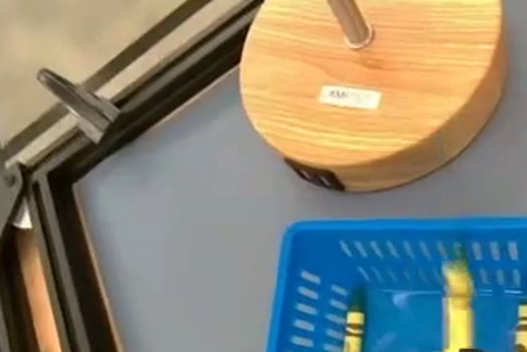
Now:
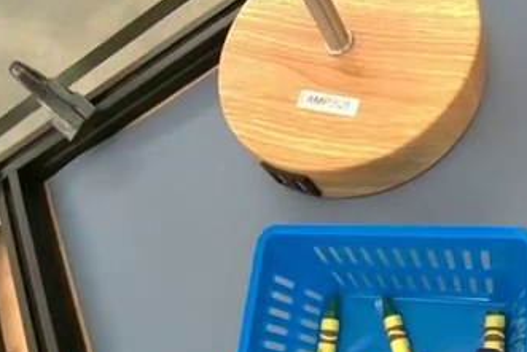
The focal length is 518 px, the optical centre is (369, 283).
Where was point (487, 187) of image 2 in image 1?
[512, 176]
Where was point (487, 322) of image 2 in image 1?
[521, 312]
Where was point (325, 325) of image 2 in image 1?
[351, 319]
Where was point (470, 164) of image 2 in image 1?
[494, 154]
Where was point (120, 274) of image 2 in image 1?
[148, 274]
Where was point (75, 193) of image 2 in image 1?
[102, 195]
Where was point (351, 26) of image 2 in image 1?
[371, 19]
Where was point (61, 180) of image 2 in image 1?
[88, 183]
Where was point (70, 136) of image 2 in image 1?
[97, 139]
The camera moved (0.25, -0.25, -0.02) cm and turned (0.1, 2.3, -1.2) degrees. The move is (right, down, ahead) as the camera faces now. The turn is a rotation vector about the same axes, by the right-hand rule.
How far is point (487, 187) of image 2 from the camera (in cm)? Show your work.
Match in image 1: (512, 176)
Lens distortion: small
With the camera's turn undone = (512, 176) rotated by (-0.1, -2.3, 1.2) degrees = (492, 181)
Shift in y = 181 - 187 = -6 px, too small to triangulate
Depth ≈ 25.1 cm
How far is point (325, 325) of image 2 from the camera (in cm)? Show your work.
Match in image 1: (351, 319)
Lens distortion: small
With the camera's turn undone = (351, 319) rotated by (-0.1, -2.3, 1.2) degrees = (329, 319)
Shift in y = 319 - 325 = -6 px, too small to triangulate
Depth ≈ 24.7 cm
